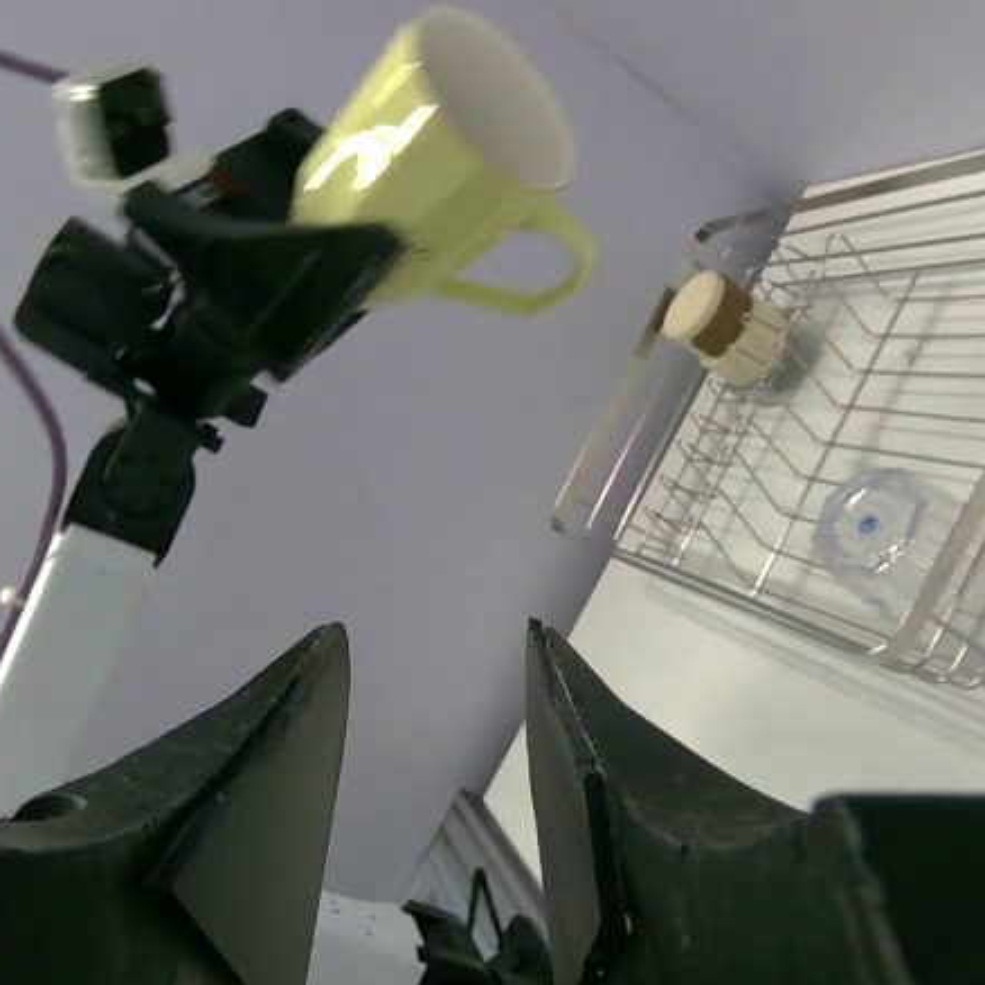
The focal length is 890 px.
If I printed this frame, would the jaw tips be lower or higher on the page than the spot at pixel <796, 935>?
higher
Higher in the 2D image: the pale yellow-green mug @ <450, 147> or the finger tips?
the pale yellow-green mug @ <450, 147>
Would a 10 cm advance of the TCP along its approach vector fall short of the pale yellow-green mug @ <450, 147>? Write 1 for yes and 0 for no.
1
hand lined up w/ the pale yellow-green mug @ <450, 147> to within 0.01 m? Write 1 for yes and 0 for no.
0
